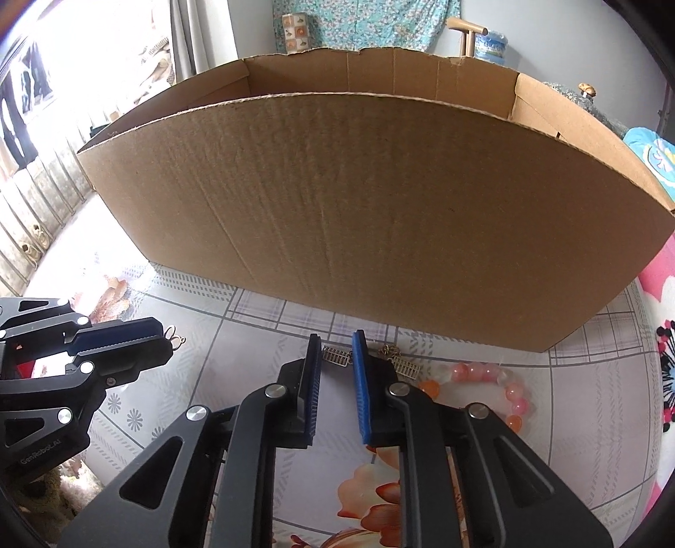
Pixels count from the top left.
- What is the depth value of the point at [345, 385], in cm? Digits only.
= 11.9
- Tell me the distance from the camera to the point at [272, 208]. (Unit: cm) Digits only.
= 8.3
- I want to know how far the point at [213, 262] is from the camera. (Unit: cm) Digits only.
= 13.6
